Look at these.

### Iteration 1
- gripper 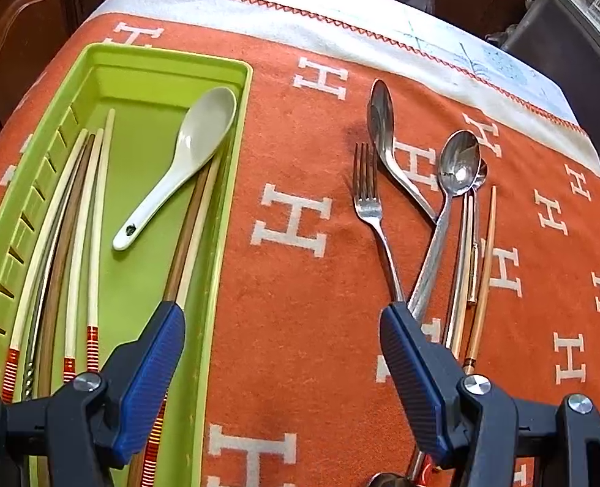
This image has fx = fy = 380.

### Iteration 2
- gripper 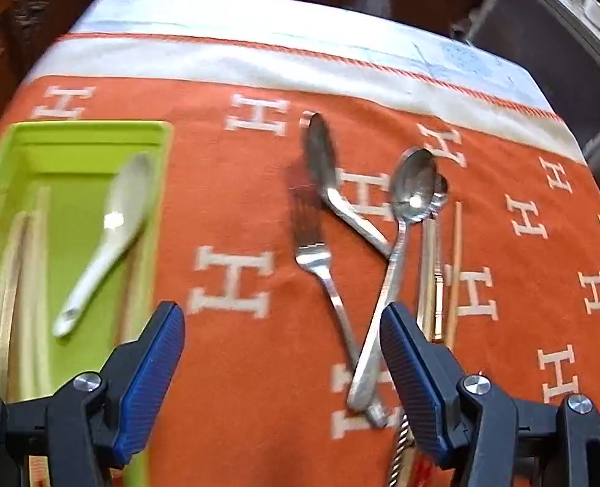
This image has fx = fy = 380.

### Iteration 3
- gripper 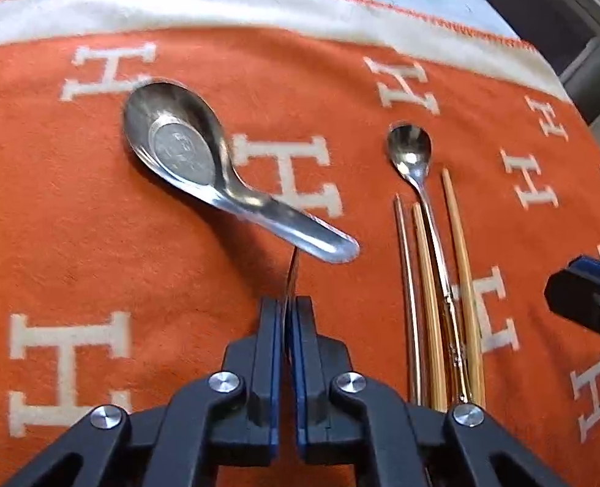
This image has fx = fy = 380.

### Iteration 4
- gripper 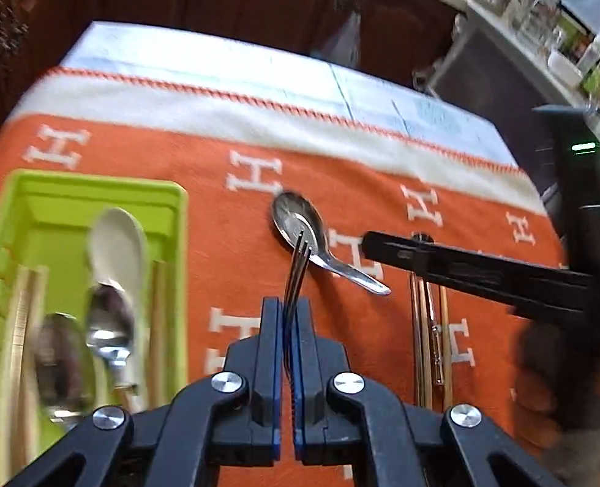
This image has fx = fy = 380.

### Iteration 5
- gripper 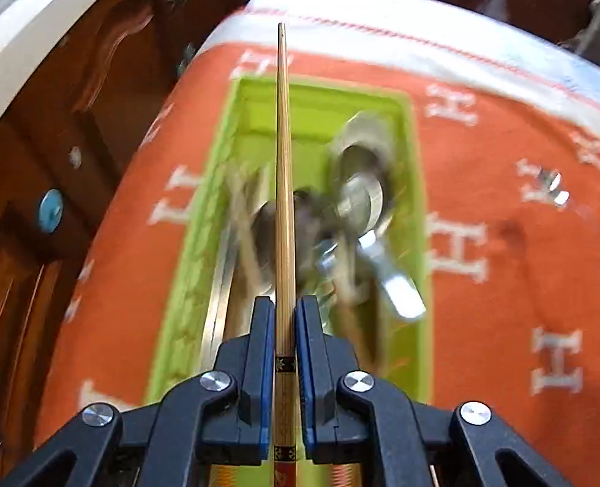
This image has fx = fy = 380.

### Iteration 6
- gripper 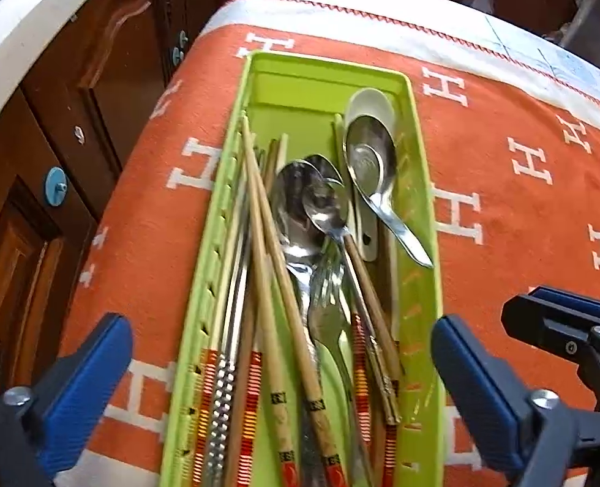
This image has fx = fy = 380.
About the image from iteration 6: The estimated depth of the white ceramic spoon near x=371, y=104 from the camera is 24.9 cm.
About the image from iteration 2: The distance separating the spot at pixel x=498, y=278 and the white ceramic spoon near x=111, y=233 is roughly 28.3 cm.
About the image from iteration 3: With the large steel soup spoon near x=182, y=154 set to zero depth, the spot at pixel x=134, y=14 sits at 3.6 cm.
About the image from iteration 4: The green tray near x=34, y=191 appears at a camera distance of 20.0 cm.
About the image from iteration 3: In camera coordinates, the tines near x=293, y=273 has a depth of 14.3 cm.
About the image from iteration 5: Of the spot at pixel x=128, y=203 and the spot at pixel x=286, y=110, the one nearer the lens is the spot at pixel x=286, y=110.
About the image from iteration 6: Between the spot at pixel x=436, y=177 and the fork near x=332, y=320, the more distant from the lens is the spot at pixel x=436, y=177.
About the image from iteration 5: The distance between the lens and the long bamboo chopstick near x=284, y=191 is 14.4 cm.
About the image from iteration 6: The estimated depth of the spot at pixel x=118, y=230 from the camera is 22.4 cm.
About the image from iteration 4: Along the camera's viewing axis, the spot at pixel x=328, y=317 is 26.8 cm out.
